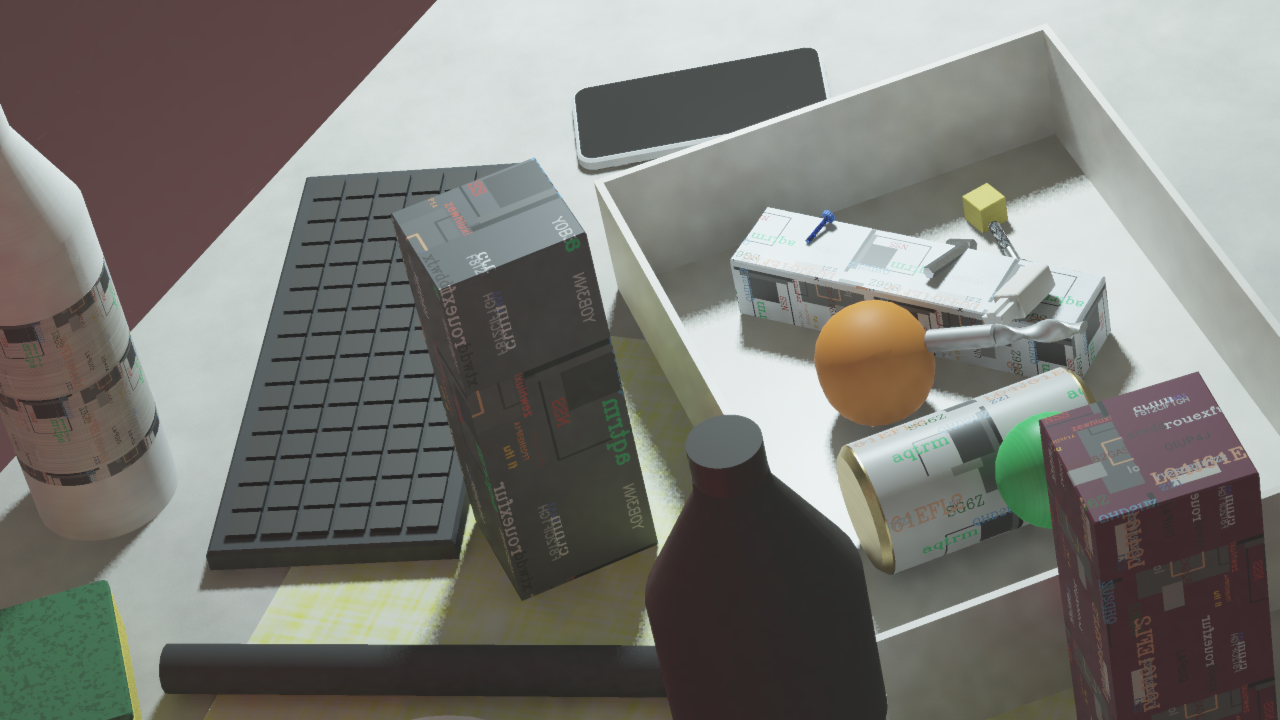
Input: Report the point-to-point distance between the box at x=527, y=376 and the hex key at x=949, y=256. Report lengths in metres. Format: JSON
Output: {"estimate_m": 0.27}
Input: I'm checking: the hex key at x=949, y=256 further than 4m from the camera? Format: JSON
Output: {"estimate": false}
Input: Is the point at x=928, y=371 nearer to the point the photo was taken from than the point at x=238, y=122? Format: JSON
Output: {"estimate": true}
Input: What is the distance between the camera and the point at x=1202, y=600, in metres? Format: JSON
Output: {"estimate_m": 1.51}
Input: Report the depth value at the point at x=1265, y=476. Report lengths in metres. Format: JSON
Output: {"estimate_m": 1.75}
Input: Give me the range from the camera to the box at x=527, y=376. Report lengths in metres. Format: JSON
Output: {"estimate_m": 1.69}
